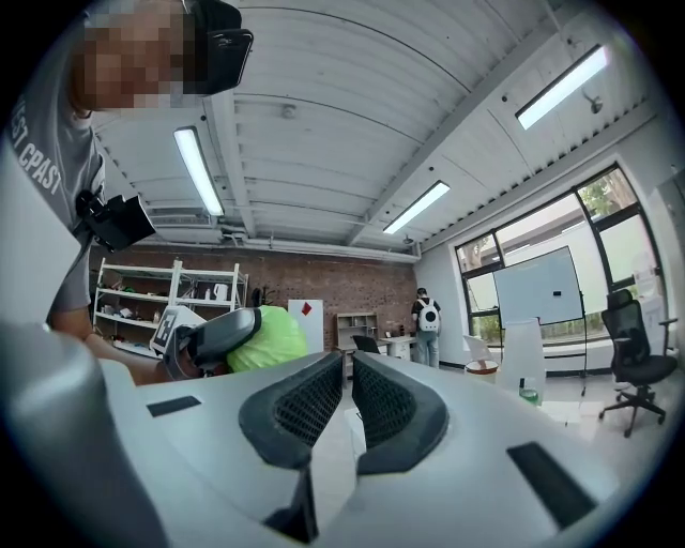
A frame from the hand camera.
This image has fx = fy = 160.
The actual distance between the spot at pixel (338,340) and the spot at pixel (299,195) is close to 2.52 metres.
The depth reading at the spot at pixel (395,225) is 2.30 metres.
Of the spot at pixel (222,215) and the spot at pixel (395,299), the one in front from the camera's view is the spot at pixel (222,215).
